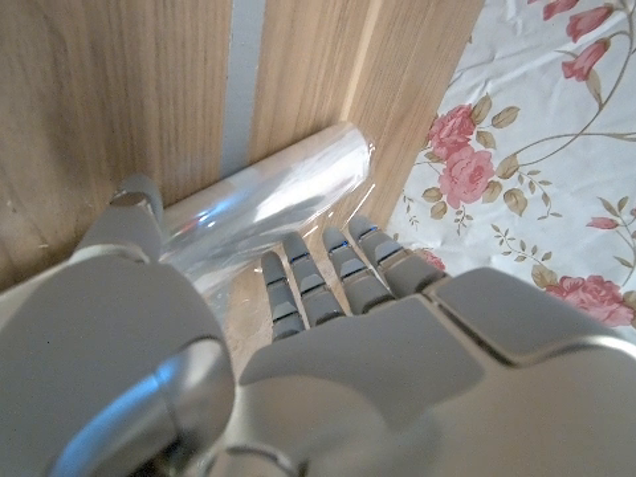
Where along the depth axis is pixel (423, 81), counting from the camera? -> 30 centimeters
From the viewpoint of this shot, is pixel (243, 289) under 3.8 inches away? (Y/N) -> N
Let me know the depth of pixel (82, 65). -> 10 centimeters
